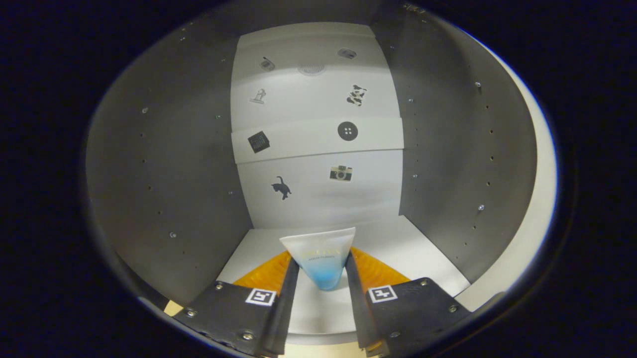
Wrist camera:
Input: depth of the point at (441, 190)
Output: about 192 mm
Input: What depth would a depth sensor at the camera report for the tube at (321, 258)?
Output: about 112 mm
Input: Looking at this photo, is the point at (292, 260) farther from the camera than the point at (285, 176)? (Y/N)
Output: N
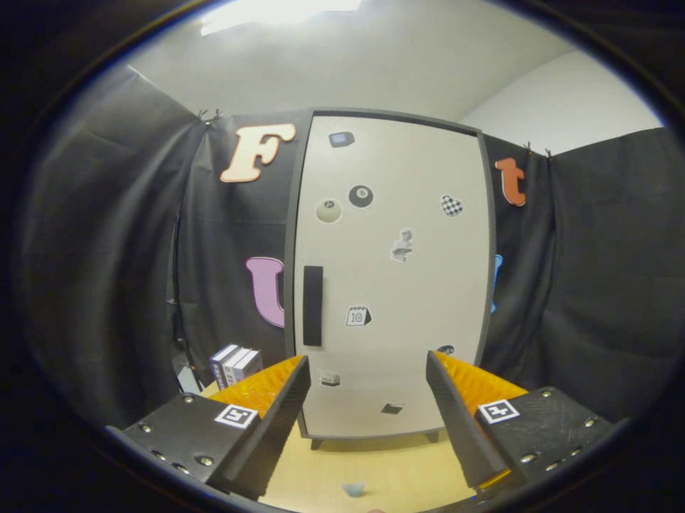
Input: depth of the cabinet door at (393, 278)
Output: about 354 mm
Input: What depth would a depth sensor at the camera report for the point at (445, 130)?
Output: about 356 mm
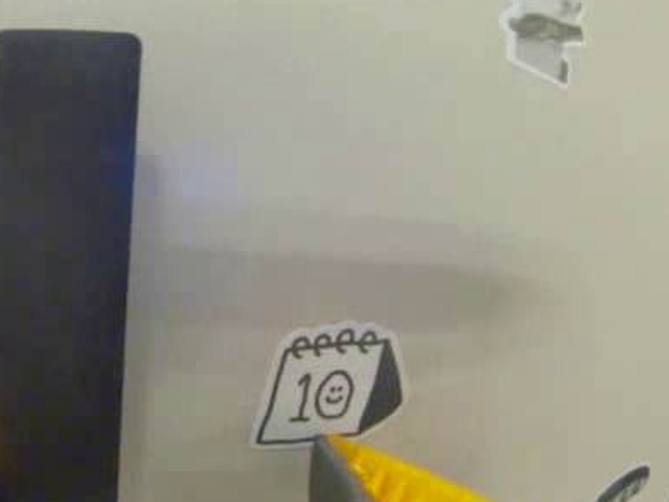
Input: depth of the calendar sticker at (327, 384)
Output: about 151 mm
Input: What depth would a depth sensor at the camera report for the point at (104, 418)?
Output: about 110 mm
